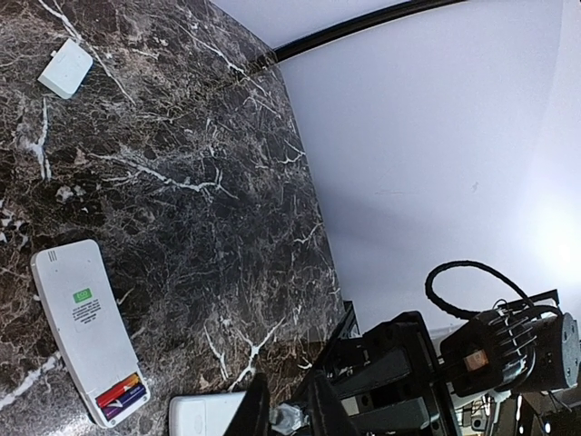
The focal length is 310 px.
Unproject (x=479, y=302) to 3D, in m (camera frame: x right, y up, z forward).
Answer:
(0.515, -0.216, 0.683)

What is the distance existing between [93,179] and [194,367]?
20.1cm

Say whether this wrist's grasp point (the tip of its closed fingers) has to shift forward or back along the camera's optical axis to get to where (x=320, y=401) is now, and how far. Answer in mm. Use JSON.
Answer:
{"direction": "back", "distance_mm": 20}

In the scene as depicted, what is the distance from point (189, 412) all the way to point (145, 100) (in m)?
0.317

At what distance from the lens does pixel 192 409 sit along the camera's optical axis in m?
0.237

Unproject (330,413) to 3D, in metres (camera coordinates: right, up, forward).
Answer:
(0.012, -0.048, 0.066)

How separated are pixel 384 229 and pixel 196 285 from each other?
0.578m

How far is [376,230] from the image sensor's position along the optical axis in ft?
2.562

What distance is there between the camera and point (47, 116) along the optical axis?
192mm

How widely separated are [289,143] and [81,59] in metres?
0.491

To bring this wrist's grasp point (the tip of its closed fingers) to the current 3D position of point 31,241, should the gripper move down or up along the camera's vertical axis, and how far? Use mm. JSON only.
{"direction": "up", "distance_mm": 39}

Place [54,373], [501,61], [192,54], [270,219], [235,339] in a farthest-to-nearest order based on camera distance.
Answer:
1. [501,61]
2. [270,219]
3. [192,54]
4. [235,339]
5. [54,373]

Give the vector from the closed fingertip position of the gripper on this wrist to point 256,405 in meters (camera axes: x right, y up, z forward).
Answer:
(-0.009, 0.006, -0.022)

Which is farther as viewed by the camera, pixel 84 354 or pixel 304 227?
pixel 304 227

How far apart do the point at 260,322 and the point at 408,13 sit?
82.9 cm

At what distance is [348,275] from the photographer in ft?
2.708

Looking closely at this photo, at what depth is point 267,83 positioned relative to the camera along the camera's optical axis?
642 millimetres

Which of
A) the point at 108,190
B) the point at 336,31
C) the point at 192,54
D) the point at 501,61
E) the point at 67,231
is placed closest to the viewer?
the point at 67,231

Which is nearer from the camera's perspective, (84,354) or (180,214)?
(84,354)

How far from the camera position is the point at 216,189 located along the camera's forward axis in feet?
1.282

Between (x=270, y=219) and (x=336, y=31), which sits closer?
(x=270, y=219)

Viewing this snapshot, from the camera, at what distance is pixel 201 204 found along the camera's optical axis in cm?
35.4

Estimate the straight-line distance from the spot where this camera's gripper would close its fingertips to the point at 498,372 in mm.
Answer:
94

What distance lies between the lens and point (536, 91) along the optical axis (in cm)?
56.5

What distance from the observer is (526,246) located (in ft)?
2.027

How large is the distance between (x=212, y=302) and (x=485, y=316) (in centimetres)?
27.9

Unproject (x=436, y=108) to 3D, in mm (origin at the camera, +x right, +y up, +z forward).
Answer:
(386, 278, 687)
